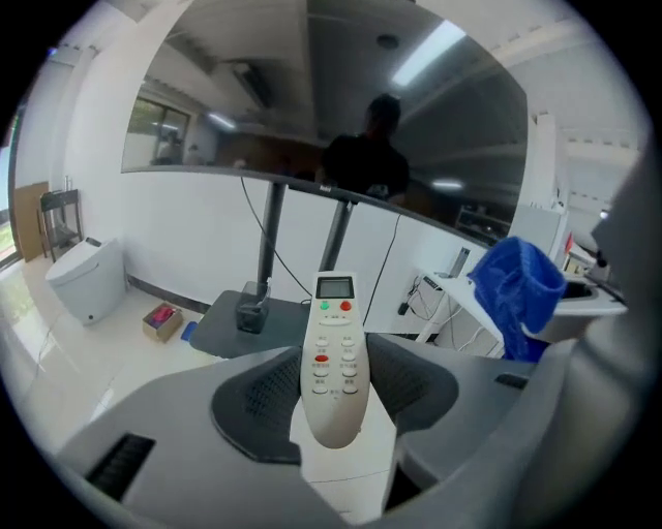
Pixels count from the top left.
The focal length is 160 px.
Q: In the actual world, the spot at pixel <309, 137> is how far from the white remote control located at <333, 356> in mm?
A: About 328 millimeters.
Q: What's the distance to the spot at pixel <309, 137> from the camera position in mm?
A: About 240 millimeters.
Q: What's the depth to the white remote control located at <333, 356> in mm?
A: About 88 millimeters.
